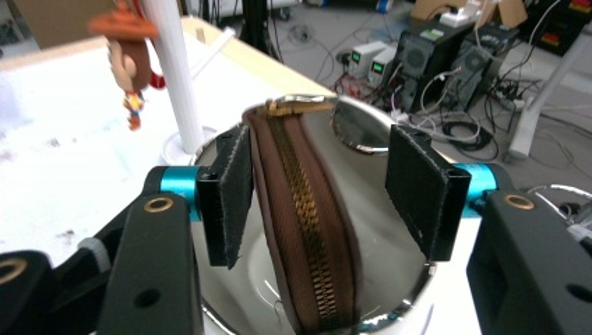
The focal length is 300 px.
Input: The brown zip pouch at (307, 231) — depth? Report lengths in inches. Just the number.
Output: 4.1
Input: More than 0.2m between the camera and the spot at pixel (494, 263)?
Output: No
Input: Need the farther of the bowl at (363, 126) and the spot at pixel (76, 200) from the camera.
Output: spot at pixel (76, 200)
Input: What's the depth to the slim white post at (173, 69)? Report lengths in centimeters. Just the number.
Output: 21.2
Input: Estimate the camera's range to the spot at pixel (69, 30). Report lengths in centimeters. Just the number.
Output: 148.2
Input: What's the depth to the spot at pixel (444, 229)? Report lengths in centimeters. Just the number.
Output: 7.9
